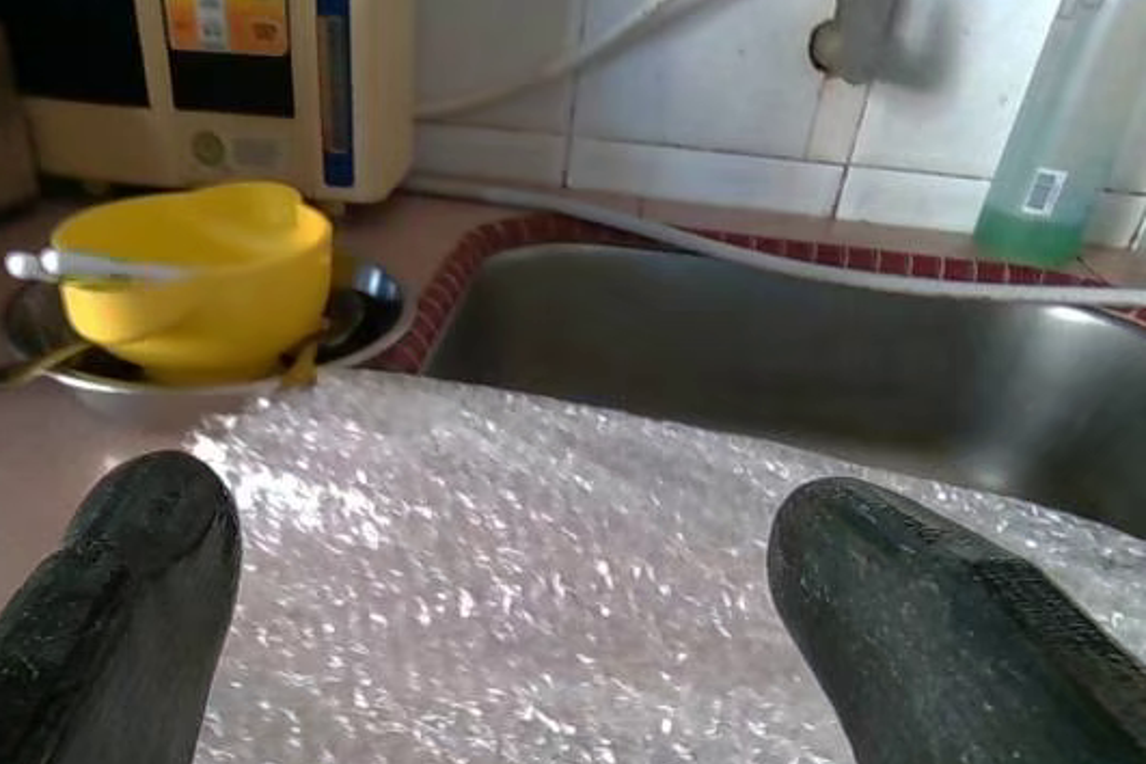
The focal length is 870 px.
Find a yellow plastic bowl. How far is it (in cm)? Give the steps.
Location: (219, 324)
Endpoints: (65, 306), (328, 270)
Size in the image = √((328 − 65)² + (306 − 270)²) = 265 px
True size ≈ 10.3 cm
Depth = focal length × true size ÷ size in the image = 870 × 10.3 ÷ 265 = 33.8 cm
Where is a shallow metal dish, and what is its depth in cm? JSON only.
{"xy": [113, 387], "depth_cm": 30.5}
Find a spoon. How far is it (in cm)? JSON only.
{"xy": [20, 372], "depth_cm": 31.0}
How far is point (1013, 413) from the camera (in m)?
0.556
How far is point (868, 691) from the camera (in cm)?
8.2
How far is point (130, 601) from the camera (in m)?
0.071
